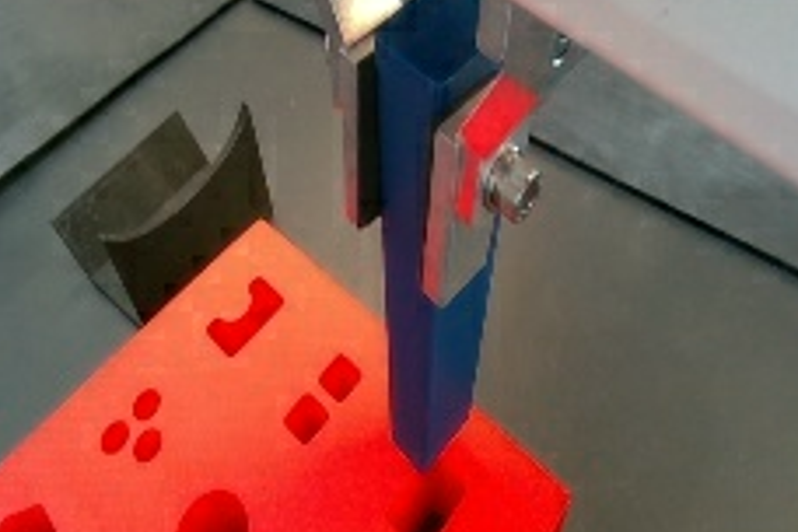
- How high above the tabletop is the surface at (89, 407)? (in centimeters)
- 5.0 cm.
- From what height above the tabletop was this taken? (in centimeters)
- 28.6 cm.
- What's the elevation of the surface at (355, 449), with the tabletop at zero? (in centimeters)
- 5.0 cm.
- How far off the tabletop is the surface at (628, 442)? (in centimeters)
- 0.0 cm.
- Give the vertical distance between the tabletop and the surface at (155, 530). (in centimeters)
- 5.0 cm.
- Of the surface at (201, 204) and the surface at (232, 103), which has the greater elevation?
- The surface at (201, 204).
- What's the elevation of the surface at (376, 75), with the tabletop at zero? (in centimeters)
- 21.3 cm.
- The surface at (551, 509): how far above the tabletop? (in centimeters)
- 4.9 cm.
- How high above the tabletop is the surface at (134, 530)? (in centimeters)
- 5.0 cm.
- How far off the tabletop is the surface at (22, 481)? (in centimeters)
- 5.0 cm.
